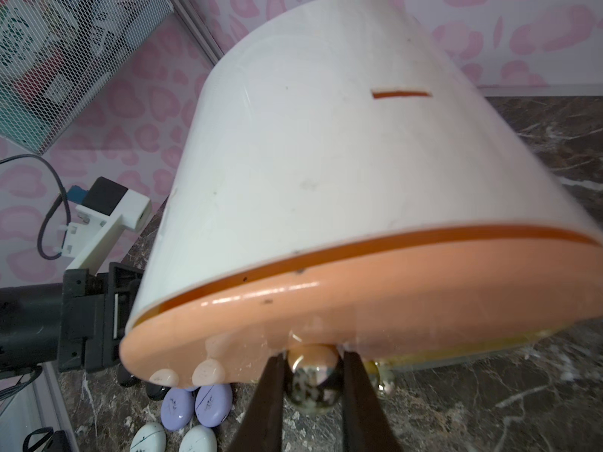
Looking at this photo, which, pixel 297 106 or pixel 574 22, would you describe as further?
pixel 574 22

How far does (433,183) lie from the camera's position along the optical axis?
63mm

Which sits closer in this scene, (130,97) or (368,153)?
(368,153)

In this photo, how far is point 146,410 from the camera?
375 mm

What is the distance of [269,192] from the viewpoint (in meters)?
0.073

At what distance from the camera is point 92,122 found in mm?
526

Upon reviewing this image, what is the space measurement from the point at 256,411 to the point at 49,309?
8.26 inches

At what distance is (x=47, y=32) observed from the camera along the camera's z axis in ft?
1.296

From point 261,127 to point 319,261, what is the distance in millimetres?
54

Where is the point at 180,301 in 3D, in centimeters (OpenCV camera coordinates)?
(-3.5, 2.0, 7.3)

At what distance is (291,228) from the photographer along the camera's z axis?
0.210 ft

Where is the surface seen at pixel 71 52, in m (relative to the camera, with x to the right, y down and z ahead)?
(-0.363, -0.255, 0.405)

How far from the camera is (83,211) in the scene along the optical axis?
0.216m

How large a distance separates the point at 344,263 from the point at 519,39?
44.6 cm

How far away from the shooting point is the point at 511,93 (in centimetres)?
34.6

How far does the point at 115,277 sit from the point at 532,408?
342mm

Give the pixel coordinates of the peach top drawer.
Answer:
(378,305)

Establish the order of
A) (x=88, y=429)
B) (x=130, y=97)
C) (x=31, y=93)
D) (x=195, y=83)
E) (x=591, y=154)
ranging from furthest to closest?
(x=195, y=83)
(x=130, y=97)
(x=88, y=429)
(x=31, y=93)
(x=591, y=154)
